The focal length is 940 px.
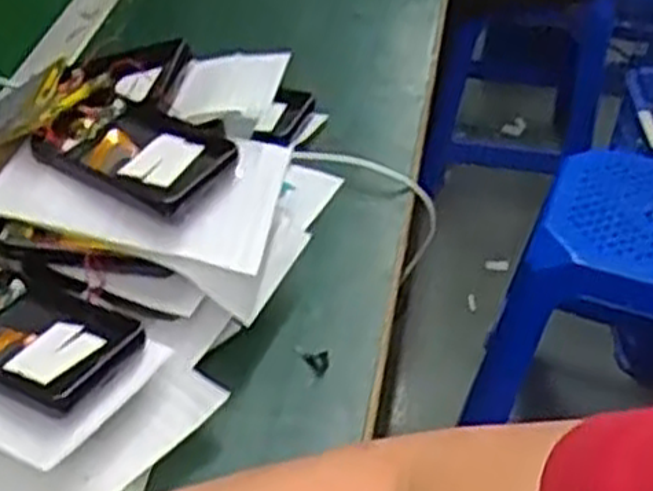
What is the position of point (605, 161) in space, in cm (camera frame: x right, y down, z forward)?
(36.8, -10.9, 126.3)

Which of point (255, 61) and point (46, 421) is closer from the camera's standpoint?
point (46, 421)

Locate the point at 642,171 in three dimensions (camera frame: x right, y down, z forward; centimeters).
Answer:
(41.5, -9.6, 126.0)

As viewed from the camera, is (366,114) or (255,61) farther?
(366,114)

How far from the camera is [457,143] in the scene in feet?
6.22

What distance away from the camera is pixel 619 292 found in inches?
43.88

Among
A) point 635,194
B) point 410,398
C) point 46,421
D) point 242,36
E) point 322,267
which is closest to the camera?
point 46,421

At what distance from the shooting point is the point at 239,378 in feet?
1.75

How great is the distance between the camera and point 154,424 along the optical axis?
0.49 m

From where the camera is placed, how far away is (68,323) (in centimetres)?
49.3

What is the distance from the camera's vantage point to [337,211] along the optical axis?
65.8 cm

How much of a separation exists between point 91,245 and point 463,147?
1.44m

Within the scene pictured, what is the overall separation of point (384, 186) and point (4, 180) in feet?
0.89

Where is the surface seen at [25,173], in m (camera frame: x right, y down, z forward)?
(-0.175, -0.041, 0.544)

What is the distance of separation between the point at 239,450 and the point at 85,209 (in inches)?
6.30

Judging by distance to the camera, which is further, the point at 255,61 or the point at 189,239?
the point at 255,61

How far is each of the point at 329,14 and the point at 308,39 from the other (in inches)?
2.06

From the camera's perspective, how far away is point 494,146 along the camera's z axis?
74.31 inches

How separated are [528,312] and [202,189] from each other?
852mm

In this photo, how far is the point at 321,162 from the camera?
2.284 feet

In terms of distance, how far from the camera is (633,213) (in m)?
1.19

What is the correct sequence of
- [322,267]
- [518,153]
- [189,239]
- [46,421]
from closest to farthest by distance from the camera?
[46,421] < [189,239] < [322,267] < [518,153]

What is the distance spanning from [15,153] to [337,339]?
0.726ft
